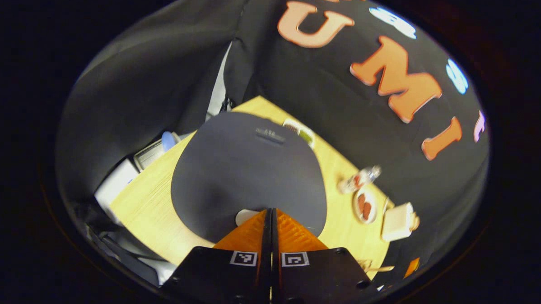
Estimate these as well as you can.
Estimate the distance from the camera to the spot at 332,63. Tell me briefly. Answer: Estimated at 476 mm.
Is the spot at 273,228 less than 80 mm from the camera? Answer: no
Along the optical axis, what's the offset from the spot at 222,139 to the spot at 354,141? Tell me briefly. Answer: About 394 mm further away.
Check if the spot at 334,121 is closer to camera than the spot at 235,157. Answer: no
At what distance from the camera does the spot at 164,117 appear? Tell me briefly. Answer: The depth is 690 mm.
